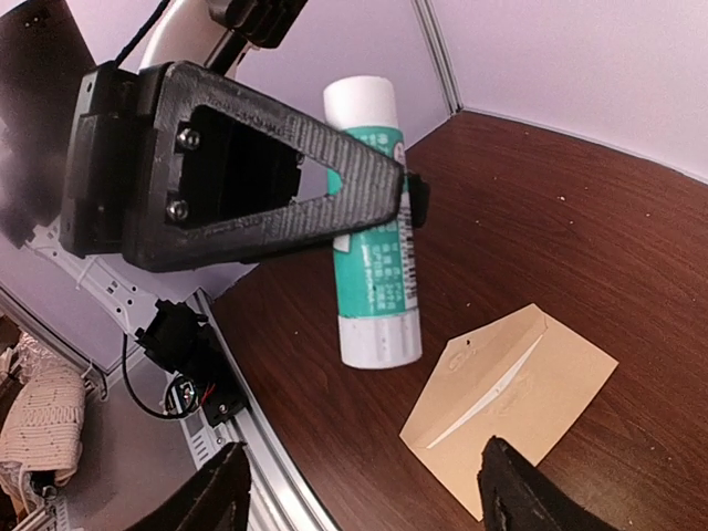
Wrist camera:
What's the tool-frame vertical offset between the gripper's line and the stick at [375, 254] in inches?
=> up 2.0
What side-to-side motion aligns the claw with the stick at [375, 254] in inches?
=> right 0.1
remaining gripper advance to the stick at [375, 254] in inches? Leave out the unit.
=> 1.0
